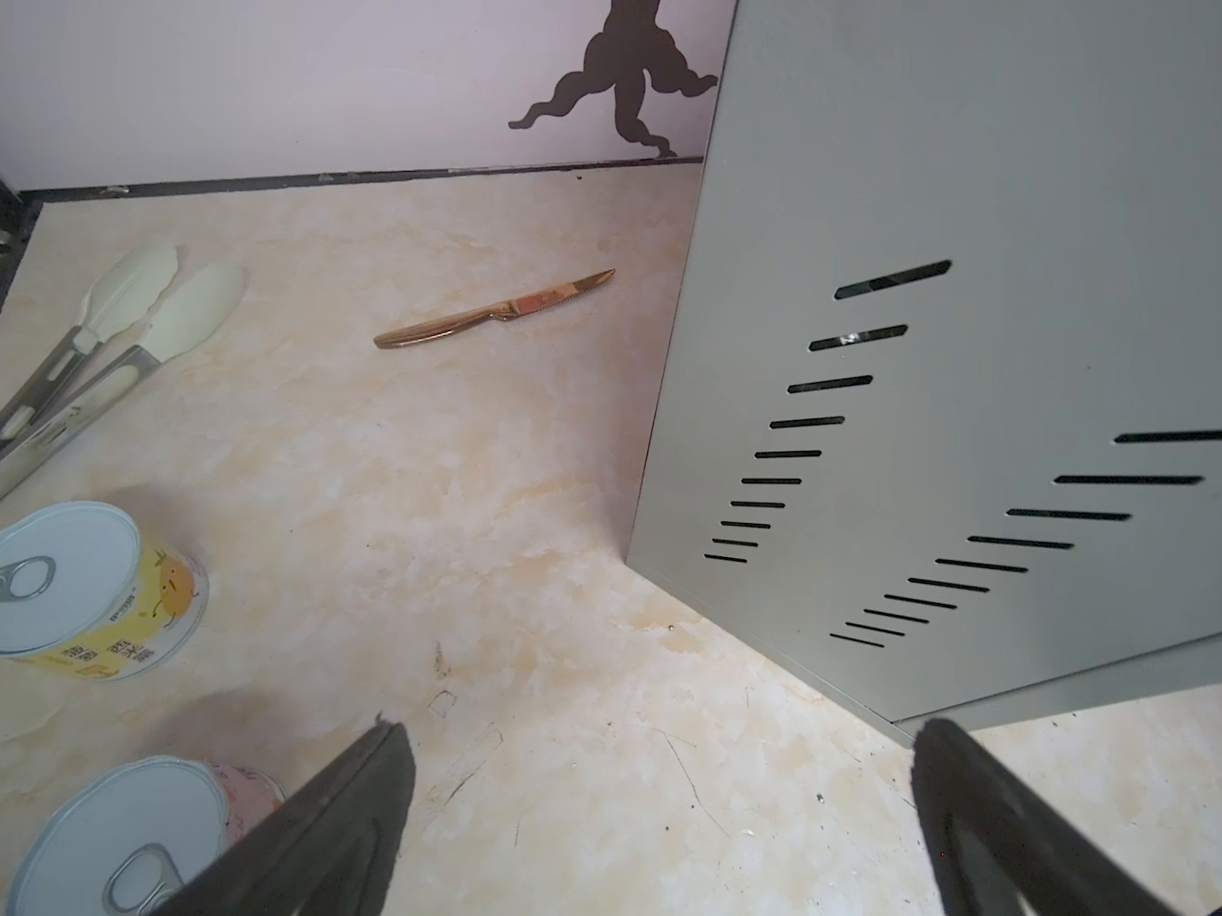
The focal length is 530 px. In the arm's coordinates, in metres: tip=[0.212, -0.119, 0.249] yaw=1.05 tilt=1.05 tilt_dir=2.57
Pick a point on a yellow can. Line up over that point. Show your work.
Yellow can: at (80, 589)
Spot straight below the gripper: (610, 806)
Error right in the picture ≈ -0.266 m
Error up in the picture ≈ 0.085 m
Picture right, in the arm's axes = (cos(yaw), sin(yaw)) = (cos(1.05), sin(1.05)) = (0.498, 0.867)
Picture up, in the arm's axes = (-sin(yaw), cos(yaw)) = (-0.867, 0.498)
Move = error right × picture right + error up × picture up = -0.266 × (0.498, 0.867) + 0.085 × (-0.867, 0.498) = (-0.206, -0.188) m
New position = tip + move = (0.212, -0.119) + (-0.206, -0.188) = (0.006, -0.307) m
Distance to move = √((-0.206)² + (-0.188)²) = 0.279 m
Lined up before moving (within 0.02 m)? 0.279 ≥ 0.02, so no
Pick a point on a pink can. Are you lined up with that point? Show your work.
Pink can: at (135, 841)
Spot straight below the gripper: (610, 806)
Error right in the picture ≈ -0.196 m
Error up in the picture ≈ -0.012 m
Picture right, in the arm's axes = (cos(yaw), sin(yaw)) = (cos(1.05), sin(1.05)) = (0.498, 0.867)
Picture up, in the arm's axes = (-sin(yaw), cos(yaw)) = (-0.867, 0.498)
Move = error right × picture right + error up × picture up = -0.196 × (0.498, 0.867) + (-0.012) × (-0.867, 0.498) = (-0.087, -0.176) m
New position = tip + move = (0.212, -0.119) + (-0.087, -0.176) = (0.125, -0.295) m
Distance to move = √((-0.087)² + (-0.176)²) = 0.196 m
Lined up (within 0.02 m)? 0.196 ≥ 0.02, so no
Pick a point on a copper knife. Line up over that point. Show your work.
Copper knife: at (497, 311)
Spot straight below the gripper: (610, 806)
Error right in the picture ≈ -0.112 m
Error up in the picture ≈ 0.342 m
Picture right, in the arm's axes = (cos(yaw), sin(yaw)) = (cos(1.05), sin(1.05)) = (0.498, 0.867)
Picture up, in the arm's axes = (-sin(yaw), cos(yaw)) = (-0.867, 0.498)
Move = error right × picture right + error up × picture up = -0.112 × (0.498, 0.867) + 0.342 × (-0.867, 0.498) = (-0.352, 0.073) m
New position = tip + move = (0.212, -0.119) + (-0.352, 0.073) = (-0.140, -0.046) m
Distance to move = √((-0.352)² + 0.073²) = 0.359 m
Lined up before moving (within 0.02 m)? 0.359 ≥ 0.02, so no
